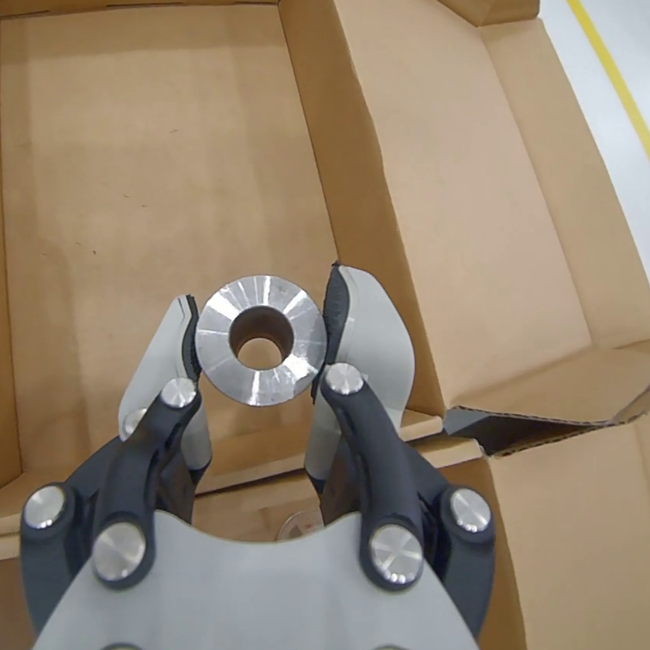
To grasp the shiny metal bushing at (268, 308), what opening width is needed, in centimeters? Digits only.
3.9
